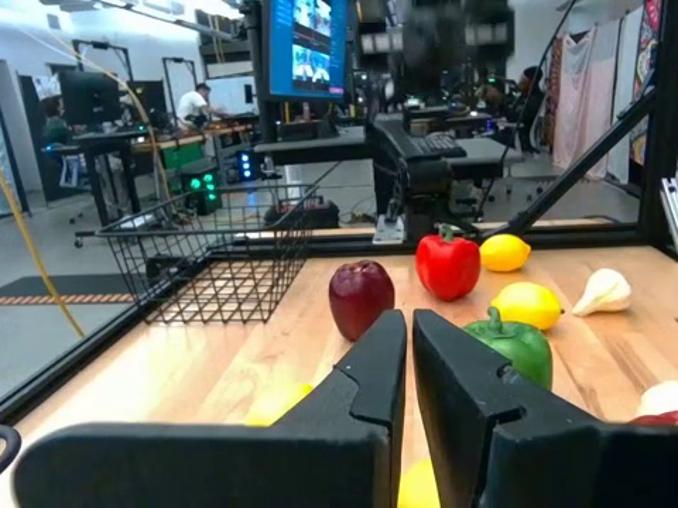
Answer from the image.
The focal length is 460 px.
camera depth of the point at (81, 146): 423.4 centimetres.
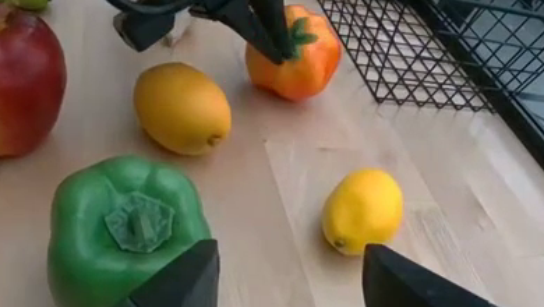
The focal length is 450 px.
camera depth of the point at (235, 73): 42.5 centimetres.
